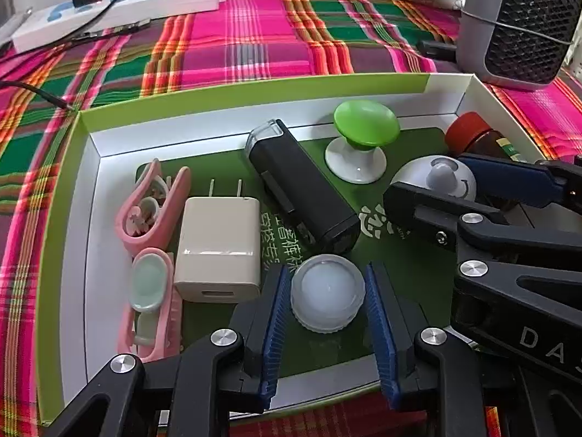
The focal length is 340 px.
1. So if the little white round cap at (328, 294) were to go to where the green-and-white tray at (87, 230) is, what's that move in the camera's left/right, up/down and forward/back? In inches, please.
left by 4.5 in / up by 0.7 in / forward by 0.7 in
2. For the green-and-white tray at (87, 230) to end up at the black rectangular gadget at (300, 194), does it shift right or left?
right
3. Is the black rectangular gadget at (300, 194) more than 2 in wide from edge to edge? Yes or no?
no
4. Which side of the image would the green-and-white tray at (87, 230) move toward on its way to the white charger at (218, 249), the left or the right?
right
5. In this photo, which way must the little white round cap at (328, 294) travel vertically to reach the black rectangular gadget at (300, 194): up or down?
up
